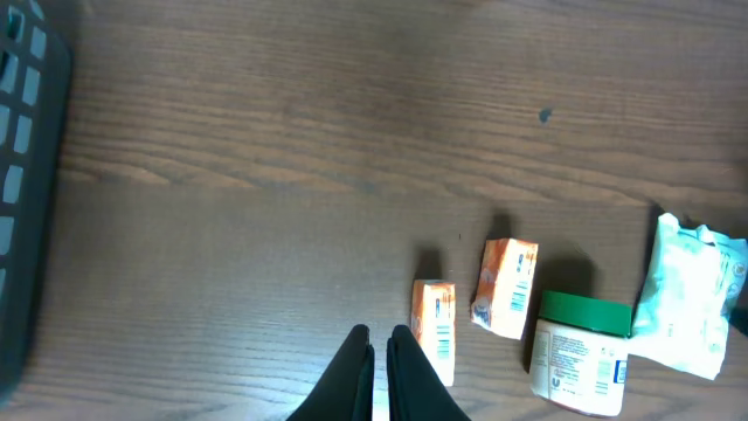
**Question:** The jar should sit in the middle of the final image. Adding canvas is not allowed, only trimming: which side, left or right?
**Answer:** Left.

**Question:** Which way should a virtual pan shift the view, left or right, so that the jar drifts toward the edge?
**Answer:** Left.

**Question:** Nudging the orange box at (510,255) so it sits nearer the image's vertical centre line means moving it which way, left or right?
**Answer:** Left.

